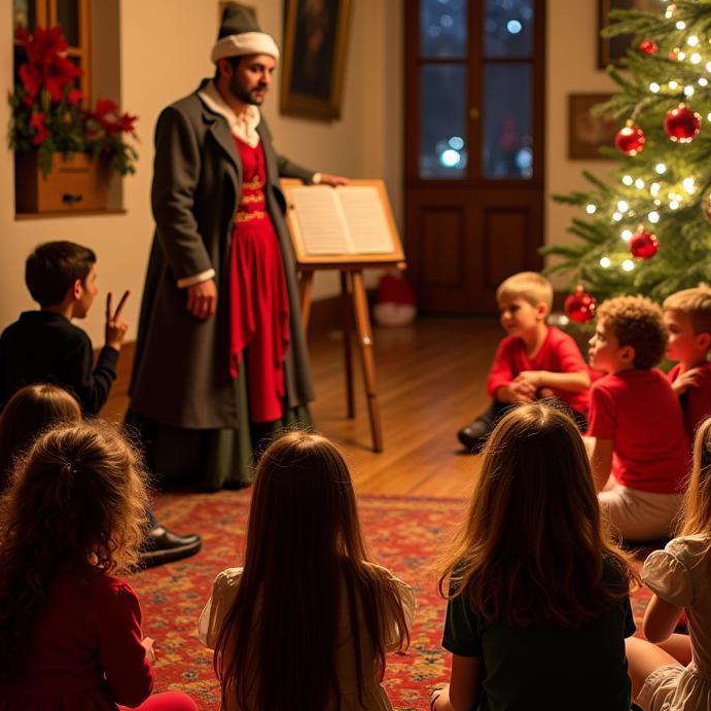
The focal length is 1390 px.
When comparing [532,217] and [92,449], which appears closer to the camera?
[92,449]

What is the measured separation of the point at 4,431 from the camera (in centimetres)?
271

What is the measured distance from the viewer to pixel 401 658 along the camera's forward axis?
3.14 m

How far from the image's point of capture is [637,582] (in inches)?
92.5

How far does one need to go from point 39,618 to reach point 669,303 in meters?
2.46

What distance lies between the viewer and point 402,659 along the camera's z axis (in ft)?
10.3

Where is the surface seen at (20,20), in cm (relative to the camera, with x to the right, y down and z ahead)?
(-134, -134, 559)

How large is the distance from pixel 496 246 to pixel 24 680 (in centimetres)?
847

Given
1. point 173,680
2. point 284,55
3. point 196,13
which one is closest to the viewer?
point 173,680

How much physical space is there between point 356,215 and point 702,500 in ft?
11.3

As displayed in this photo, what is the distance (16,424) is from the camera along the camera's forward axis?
8.90 ft

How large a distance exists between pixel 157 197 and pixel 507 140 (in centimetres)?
600

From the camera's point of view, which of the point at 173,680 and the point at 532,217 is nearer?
the point at 173,680

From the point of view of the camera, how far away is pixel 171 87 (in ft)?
22.8

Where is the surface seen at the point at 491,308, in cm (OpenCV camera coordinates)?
(102, -36, 1047)

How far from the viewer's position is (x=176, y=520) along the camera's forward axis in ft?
14.5

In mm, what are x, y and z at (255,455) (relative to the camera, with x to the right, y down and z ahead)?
(-362, 362, 5059)

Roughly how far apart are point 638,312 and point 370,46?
675 centimetres

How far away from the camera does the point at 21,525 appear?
7.27 ft

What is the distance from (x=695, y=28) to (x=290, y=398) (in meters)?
1.92

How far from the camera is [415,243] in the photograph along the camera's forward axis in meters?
10.6

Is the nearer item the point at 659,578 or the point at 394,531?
the point at 659,578

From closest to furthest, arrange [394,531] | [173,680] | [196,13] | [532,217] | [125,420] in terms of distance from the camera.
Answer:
[173,680]
[394,531]
[125,420]
[196,13]
[532,217]
